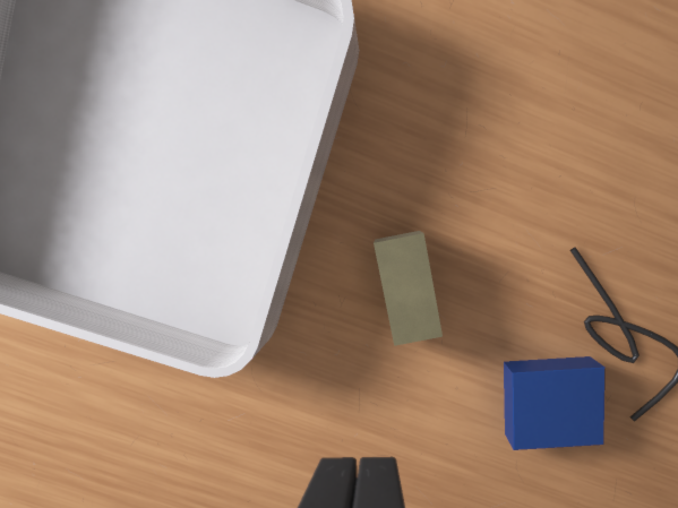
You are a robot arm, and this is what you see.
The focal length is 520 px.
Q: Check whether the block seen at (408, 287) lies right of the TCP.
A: Yes
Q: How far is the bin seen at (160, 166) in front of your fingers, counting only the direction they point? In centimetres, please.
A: 33.1
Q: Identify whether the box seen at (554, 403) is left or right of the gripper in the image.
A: right
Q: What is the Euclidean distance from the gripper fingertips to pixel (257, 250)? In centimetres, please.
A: 35.1
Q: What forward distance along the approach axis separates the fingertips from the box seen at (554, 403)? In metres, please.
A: 0.303
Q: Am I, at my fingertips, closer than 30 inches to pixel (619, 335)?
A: Yes
